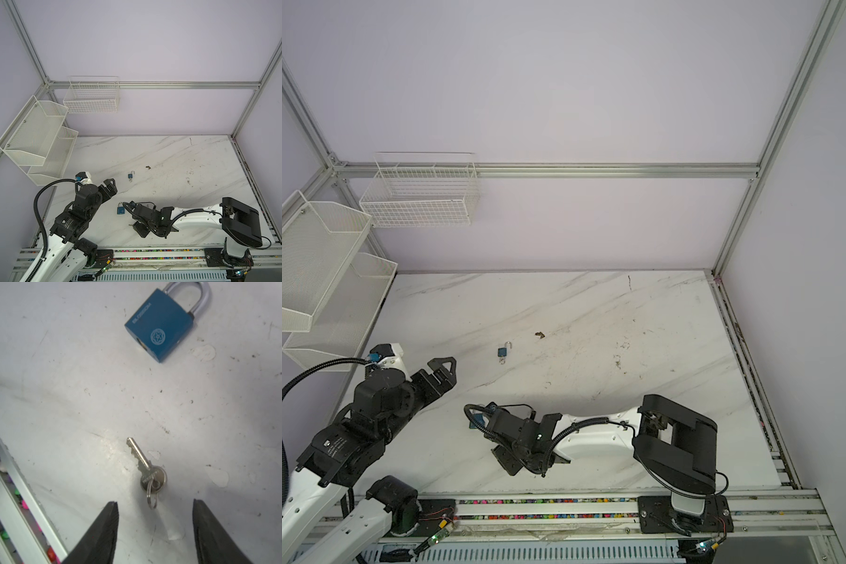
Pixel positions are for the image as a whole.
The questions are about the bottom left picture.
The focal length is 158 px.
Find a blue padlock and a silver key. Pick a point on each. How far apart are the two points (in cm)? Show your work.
Blue padlock: at (160, 327), depth ≈ 11.0 cm
Silver key: at (145, 466), depth ≈ 11.9 cm
Difference in the image plane ≈ 9.4 cm
Depth difference = 11.9 - 11.0 = 0.9 cm
Distance = √(difference in the image plane² + depth difference²) = √(9.4² + 0.9²) = 9.4 cm
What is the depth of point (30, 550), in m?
0.134
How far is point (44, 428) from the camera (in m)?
0.136
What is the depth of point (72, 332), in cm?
13.7
